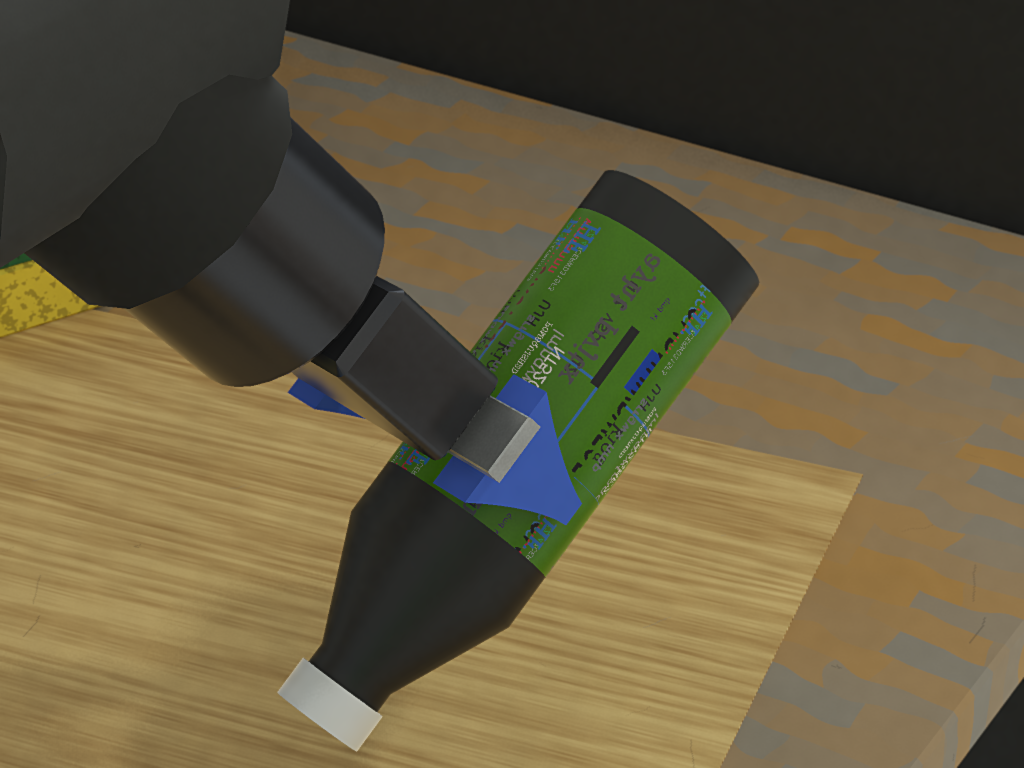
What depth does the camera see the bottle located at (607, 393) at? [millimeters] 737 millimeters
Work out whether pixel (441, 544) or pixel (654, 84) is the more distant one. pixel (654, 84)
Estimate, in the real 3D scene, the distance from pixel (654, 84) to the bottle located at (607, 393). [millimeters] 499 millimeters
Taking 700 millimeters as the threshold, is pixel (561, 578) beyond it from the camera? yes
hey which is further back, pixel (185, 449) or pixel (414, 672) pixel (185, 449)
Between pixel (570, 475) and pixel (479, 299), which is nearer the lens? pixel (570, 475)
